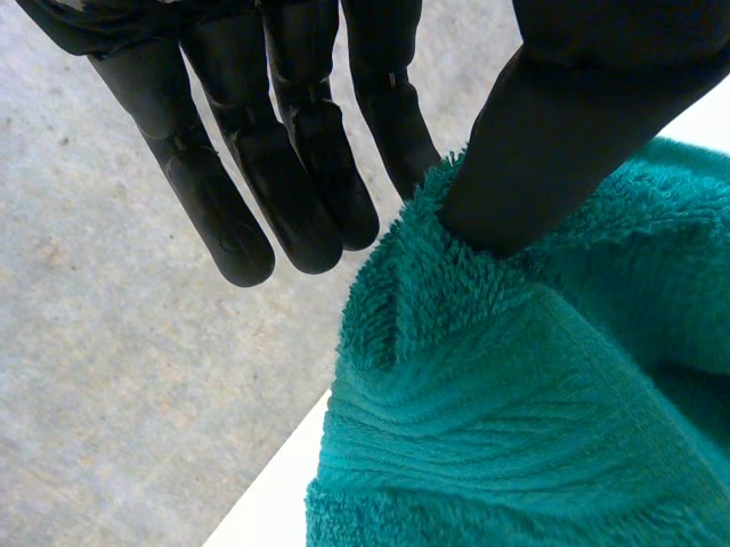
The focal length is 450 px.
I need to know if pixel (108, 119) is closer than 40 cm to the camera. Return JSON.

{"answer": false}

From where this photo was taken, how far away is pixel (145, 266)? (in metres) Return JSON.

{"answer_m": 0.60}

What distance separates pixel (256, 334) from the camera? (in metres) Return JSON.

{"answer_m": 0.65}

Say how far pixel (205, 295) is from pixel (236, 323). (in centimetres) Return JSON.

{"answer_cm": 6}

